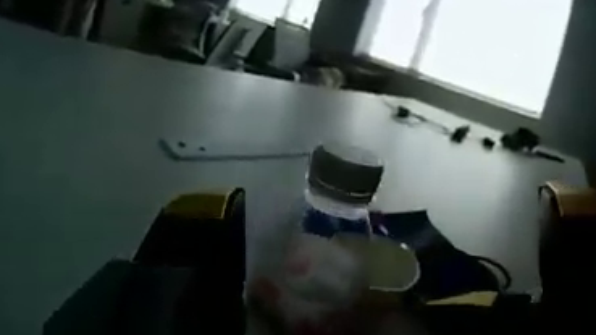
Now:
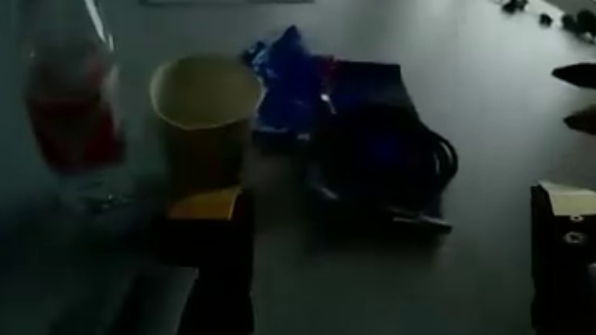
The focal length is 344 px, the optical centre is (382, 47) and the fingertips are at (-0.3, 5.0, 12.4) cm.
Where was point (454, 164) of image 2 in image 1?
[507, 281]
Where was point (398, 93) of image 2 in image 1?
[432, 234]
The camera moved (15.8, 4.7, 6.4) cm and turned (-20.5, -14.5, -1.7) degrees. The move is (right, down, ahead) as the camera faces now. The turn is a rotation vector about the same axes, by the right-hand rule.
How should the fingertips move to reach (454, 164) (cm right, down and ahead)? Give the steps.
Match in image 1: (507, 281)
Lens distortion: too large to triangulate
Estimated depth ≈ 28.1 cm
Right of the camera ≈ 6.2 cm
Down from the camera ≈ 10.1 cm
From the fingertips = (right, down, depth) - fingertips = (6.2, 10.1, 28.1) - (-0.3, 5.0, 12.4) = (6.5, 5.1, 15.7) cm
If I closed now, would that point be between the fingertips? no
